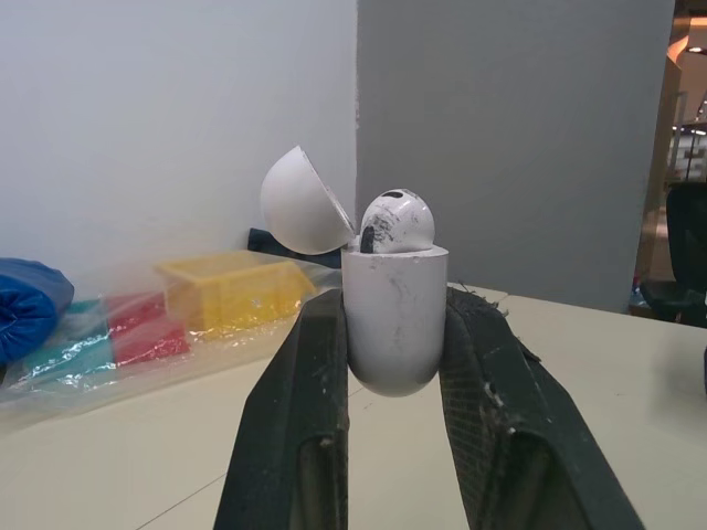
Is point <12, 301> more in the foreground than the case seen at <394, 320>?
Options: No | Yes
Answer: No
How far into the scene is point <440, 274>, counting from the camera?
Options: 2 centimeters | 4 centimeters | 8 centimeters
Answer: 8 centimeters
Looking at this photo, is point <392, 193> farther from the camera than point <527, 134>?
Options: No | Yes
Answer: No
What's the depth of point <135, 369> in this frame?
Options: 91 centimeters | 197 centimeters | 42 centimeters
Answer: 42 centimeters
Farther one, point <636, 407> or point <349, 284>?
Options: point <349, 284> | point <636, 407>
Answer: point <636, 407>
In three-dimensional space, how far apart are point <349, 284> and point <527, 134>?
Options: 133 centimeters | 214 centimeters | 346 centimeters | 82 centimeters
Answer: 82 centimeters
